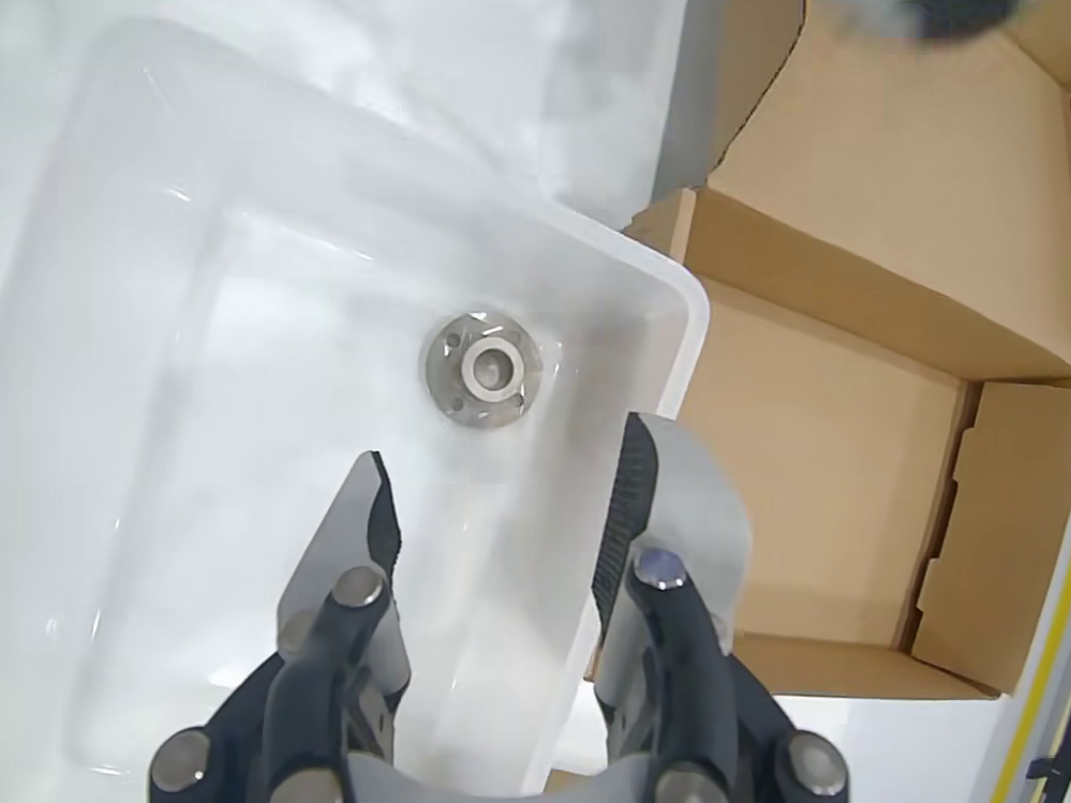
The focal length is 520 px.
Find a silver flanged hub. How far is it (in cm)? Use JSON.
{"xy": [482, 367], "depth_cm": 25.9}
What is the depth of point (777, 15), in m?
0.17
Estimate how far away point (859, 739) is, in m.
0.37
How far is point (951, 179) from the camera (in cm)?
26.5
